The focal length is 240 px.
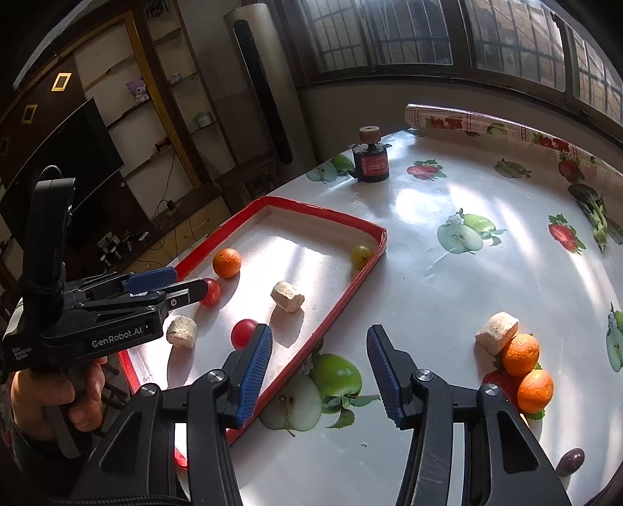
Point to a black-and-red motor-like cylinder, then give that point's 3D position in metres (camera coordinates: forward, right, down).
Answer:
(372, 160), at (0.348, 0.087, -0.172)

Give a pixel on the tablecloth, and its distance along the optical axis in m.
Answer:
[448, 195], 0.309 m

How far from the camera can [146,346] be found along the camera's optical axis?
22.9 cm

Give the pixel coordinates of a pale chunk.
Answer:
(497, 333)

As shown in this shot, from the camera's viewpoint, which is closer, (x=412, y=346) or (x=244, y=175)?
(x=412, y=346)

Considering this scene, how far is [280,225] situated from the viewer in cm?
33.2

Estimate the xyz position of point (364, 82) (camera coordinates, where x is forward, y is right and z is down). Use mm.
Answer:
(1239, 314, -1254)

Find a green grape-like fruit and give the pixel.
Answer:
(360,256)

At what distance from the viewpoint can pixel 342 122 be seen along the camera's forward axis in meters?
1.622

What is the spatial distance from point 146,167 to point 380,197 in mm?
2000

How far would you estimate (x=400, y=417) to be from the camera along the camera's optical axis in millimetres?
66

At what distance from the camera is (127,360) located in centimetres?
19.8

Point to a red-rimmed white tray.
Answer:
(339, 300)

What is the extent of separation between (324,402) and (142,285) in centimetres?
18.9

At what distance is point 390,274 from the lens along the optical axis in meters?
0.242

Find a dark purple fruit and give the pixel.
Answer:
(571,461)

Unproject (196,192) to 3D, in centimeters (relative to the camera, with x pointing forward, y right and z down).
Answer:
(176.9, -101.7, -63.5)

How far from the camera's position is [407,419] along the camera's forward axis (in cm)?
6.5

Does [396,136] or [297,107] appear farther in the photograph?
[297,107]

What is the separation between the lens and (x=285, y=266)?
0.275 metres

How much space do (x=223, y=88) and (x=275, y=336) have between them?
2.032 metres

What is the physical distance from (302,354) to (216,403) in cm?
11.1

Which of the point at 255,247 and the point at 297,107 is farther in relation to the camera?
the point at 297,107
